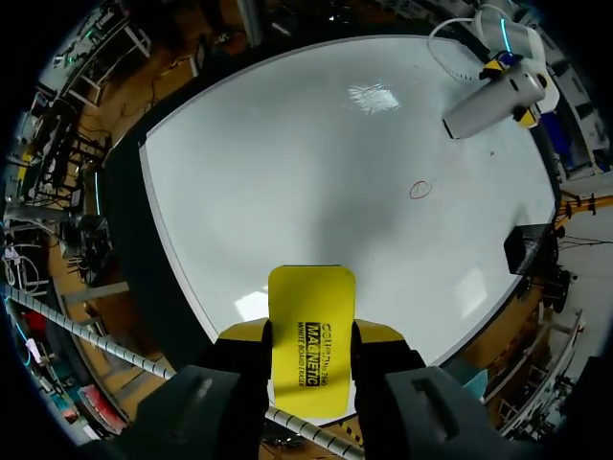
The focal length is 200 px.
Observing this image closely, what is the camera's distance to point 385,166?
0.238 meters

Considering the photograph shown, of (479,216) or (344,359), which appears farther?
(479,216)

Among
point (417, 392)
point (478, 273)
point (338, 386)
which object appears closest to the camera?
point (417, 392)

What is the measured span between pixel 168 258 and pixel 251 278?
132 millimetres

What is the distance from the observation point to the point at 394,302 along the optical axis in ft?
0.764

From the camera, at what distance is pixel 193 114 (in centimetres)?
24.0

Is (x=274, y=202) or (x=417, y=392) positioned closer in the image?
(x=417, y=392)

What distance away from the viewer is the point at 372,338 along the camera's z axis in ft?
0.260

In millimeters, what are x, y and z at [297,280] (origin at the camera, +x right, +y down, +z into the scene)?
(-7, 23, 100)

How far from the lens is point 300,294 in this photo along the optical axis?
0.322 feet

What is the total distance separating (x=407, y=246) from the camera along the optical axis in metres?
0.235

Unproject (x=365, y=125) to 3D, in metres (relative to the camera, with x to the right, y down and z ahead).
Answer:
(0.073, -0.150, 0.240)

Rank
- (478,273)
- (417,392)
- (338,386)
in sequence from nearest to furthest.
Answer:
(417,392), (338,386), (478,273)

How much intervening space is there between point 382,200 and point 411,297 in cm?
13.2

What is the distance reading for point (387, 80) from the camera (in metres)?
0.243

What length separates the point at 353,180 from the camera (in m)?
0.237

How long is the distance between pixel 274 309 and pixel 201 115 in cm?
30.6

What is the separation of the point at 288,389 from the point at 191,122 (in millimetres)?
352

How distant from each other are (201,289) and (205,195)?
0.411ft

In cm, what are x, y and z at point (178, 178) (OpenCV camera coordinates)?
(-19.1, -8.0, 23.7)

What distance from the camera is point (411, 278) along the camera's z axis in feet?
0.768

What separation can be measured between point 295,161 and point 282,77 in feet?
0.516

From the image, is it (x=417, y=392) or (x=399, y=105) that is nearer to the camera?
(x=417, y=392)
